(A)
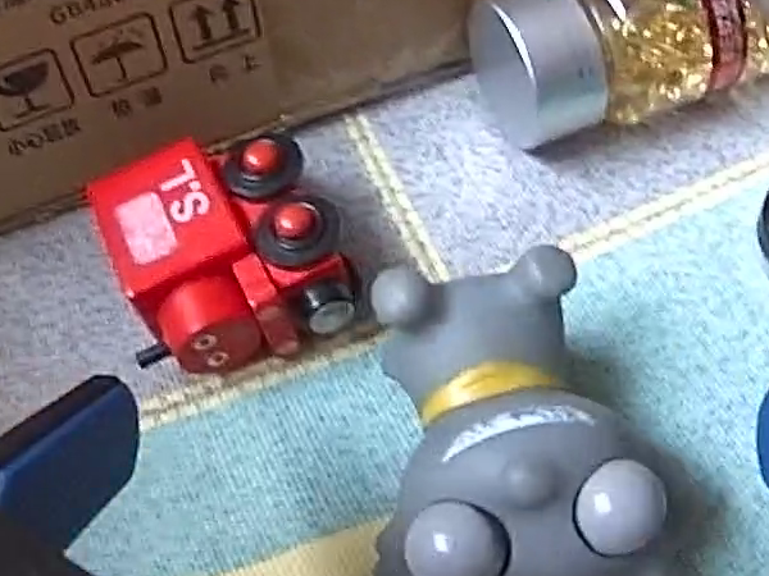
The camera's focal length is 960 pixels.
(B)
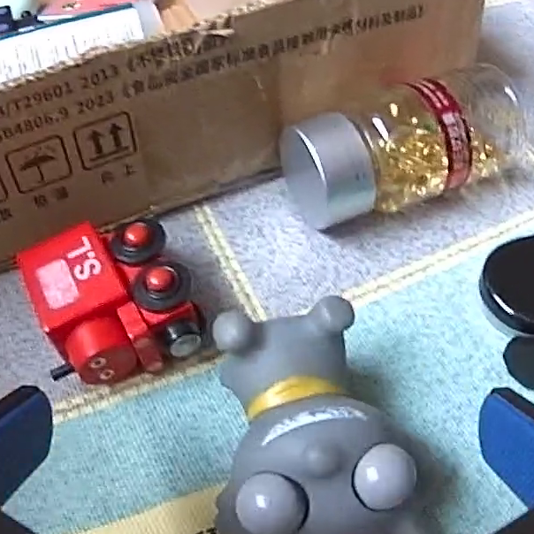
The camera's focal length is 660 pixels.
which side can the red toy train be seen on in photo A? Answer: left
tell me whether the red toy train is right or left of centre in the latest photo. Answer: left
